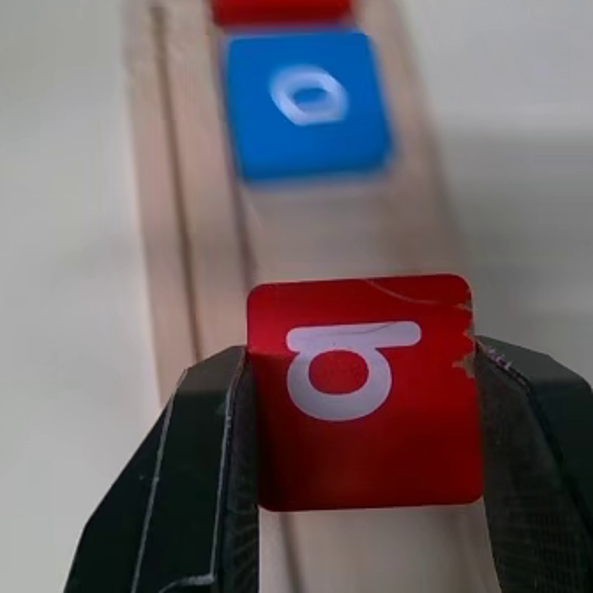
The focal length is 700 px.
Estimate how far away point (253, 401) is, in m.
0.094
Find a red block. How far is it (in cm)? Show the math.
Location: (362, 362)
Edges: (357, 281), (370, 506)
Size in the image = sqrt((370 - 357)**2 + (506 - 281)**2) = 225 px
Real size ~ 3.2 cm
Depth = focal length * real size / size in the image = 700 * 3.2 / 225 = 10.0 cm
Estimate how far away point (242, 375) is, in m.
0.089
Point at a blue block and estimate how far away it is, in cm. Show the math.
Location: (306, 113)
Edges: (229, 111), (381, 96)
Size in the image = sqrt((381 - 229)**2 + (111 - 96)**2) = 153 px
Real size ~ 3.2 cm
Depth = focal length * real size / size in the image = 700 * 3.2 / 153 = 14.6 cm
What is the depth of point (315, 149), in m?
0.142
